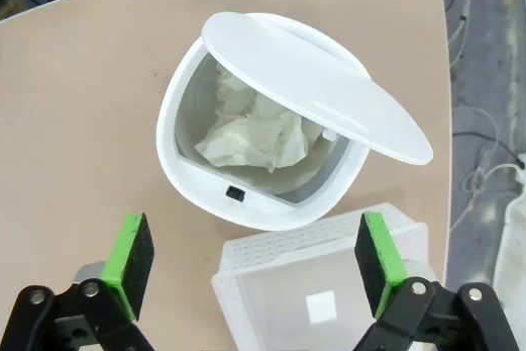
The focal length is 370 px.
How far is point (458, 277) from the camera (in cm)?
158.4
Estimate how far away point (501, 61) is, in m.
1.326
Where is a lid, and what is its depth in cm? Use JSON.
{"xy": [293, 72], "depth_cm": 12.9}
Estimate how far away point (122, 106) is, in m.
0.332
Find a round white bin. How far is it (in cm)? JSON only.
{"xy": [271, 50], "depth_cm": 13.8}
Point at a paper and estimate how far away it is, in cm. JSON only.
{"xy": [254, 130], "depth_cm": 27.6}
